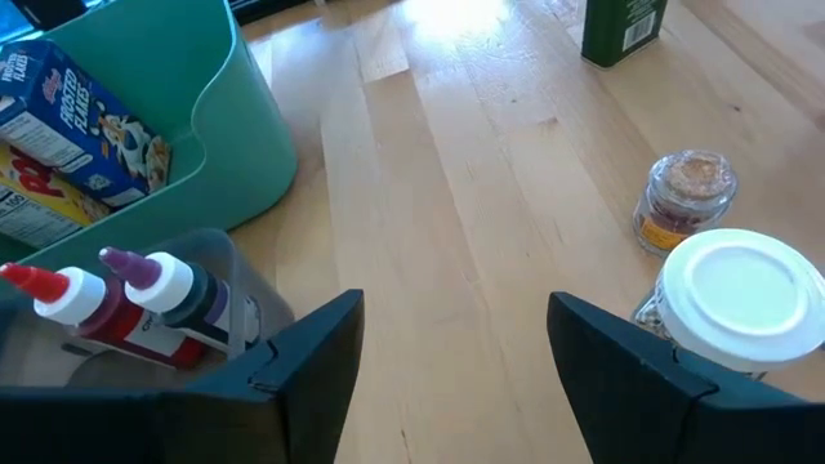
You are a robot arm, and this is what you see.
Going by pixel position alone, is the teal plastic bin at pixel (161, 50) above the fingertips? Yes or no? Yes.
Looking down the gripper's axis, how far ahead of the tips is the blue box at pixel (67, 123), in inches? That'd be 8.2 in.
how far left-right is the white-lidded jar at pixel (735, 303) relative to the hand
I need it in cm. It comes to 8.8 cm to the right.
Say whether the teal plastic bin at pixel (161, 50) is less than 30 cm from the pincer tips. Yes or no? no
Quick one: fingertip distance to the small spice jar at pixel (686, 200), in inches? Around 6.4 in to the small spice jar at pixel (686, 200).
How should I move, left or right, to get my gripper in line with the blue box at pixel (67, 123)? The blue box at pixel (67, 123)? left.
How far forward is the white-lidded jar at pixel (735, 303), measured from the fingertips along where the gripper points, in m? Roughly 0.016 m ahead of the tips.
